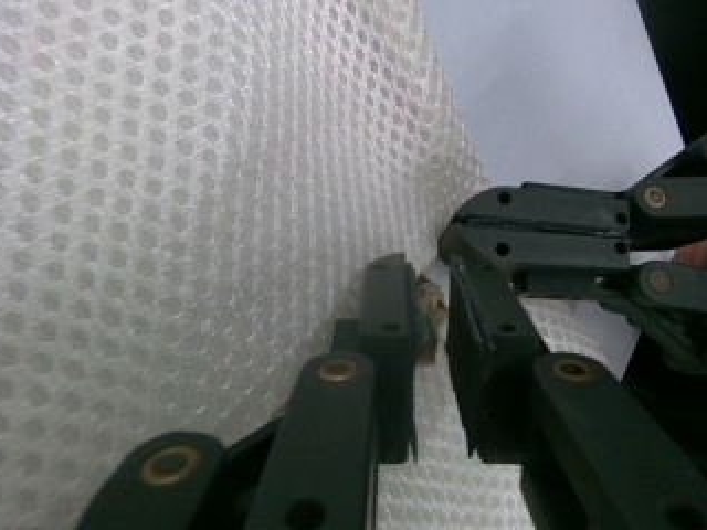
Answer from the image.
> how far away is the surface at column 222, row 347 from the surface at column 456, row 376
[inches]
1.6
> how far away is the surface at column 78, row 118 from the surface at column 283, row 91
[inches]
1.4
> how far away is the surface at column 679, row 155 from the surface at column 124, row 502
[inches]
5.2
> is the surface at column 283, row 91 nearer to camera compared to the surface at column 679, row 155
yes
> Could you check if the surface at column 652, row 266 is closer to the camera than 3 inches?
no
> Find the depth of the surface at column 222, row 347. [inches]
3.2
